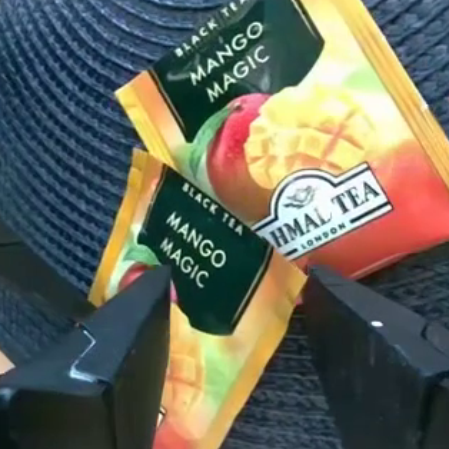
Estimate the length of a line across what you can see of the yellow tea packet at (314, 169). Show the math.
Physical size: about 7.8 cm
Edge pixels: (216, 13), (375, 267)
Apparent size = sqrt((375 - 216)^2 + (267 - 13)^2) = 300 px
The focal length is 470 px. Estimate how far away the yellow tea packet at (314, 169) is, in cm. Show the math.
Depth = focal length * physical size / apparent size = 470 * 7.8 / 300 = 12.2 cm
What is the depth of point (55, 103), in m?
0.159
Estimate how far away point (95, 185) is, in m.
0.149
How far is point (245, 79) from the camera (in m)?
0.122
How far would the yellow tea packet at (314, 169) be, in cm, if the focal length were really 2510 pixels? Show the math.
Depth = focal length * physical size / apparent size = 2510 * 7.8 / 300 = 65.3 cm
